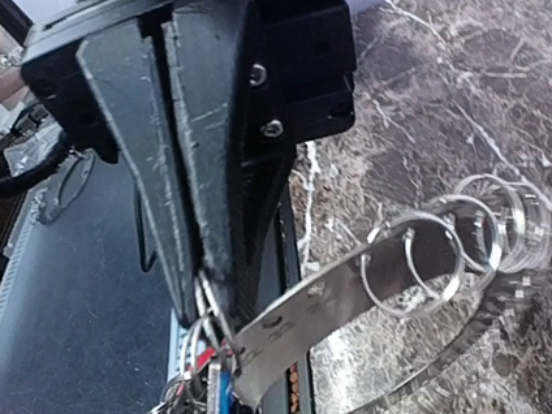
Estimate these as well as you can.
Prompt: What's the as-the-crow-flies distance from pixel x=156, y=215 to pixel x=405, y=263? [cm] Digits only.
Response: 6.2

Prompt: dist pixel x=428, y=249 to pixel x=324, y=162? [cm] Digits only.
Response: 32.4

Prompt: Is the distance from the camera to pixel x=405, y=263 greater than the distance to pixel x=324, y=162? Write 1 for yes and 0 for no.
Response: 0

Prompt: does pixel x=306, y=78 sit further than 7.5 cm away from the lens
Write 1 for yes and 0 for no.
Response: 1

